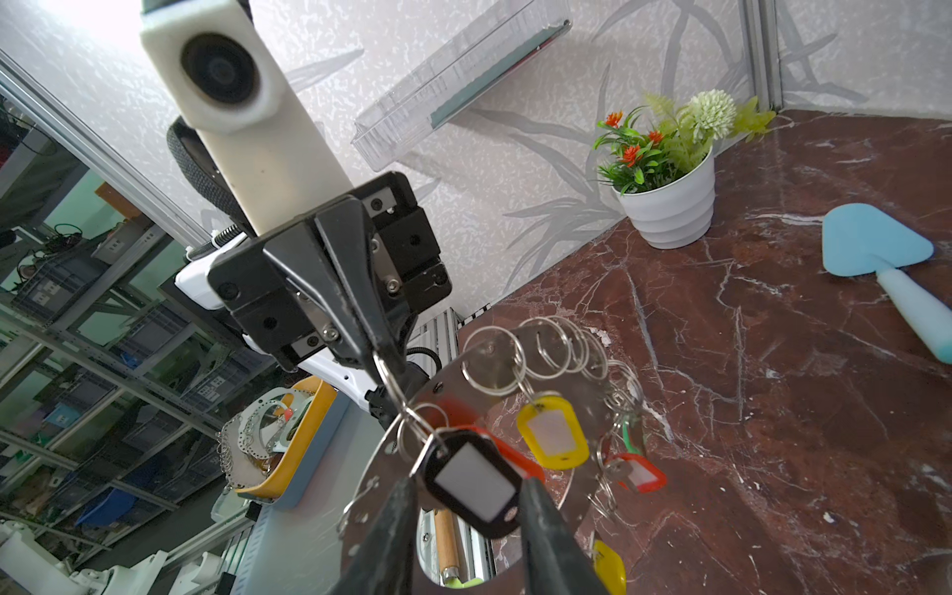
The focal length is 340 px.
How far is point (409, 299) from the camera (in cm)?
18.5
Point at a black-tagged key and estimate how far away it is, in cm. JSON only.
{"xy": [467, 476], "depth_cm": 9.9}
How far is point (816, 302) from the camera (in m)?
0.358
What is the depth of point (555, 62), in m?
0.583
